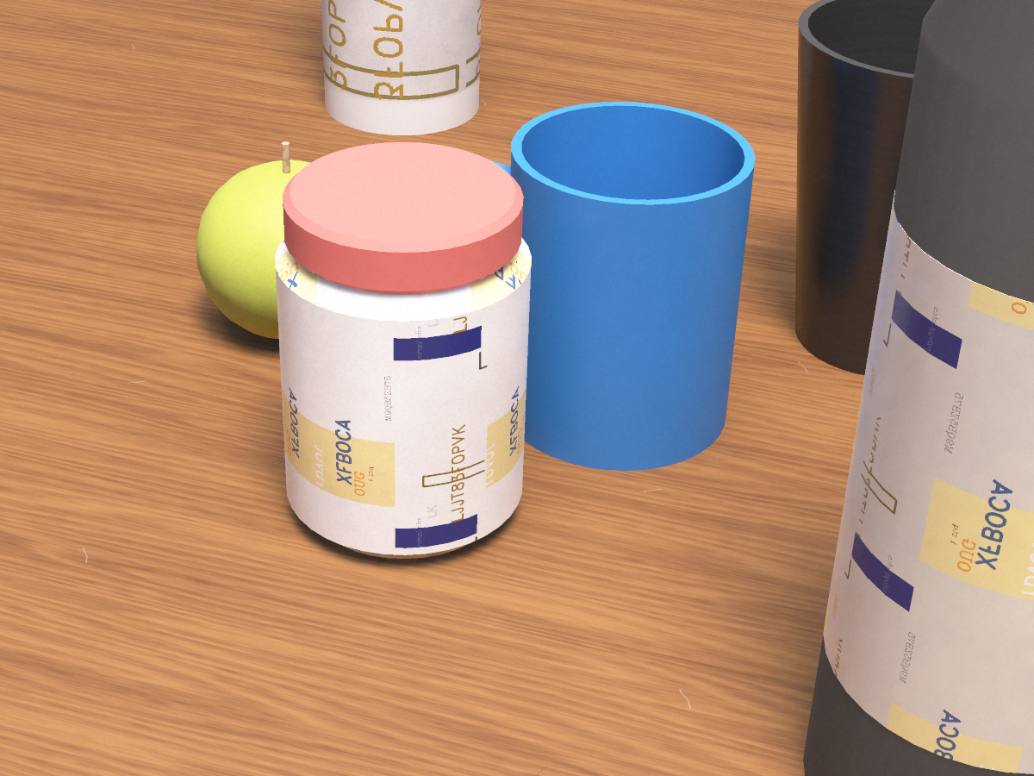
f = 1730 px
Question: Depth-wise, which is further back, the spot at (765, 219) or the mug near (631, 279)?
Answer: spot at (765, 219)

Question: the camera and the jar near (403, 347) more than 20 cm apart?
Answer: yes

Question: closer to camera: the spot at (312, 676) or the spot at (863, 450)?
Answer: spot at (863, 450)

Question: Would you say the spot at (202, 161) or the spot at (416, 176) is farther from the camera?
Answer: spot at (202, 161)

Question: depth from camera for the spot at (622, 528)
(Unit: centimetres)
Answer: 49.9

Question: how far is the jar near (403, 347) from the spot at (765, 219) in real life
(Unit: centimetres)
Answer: 26.7

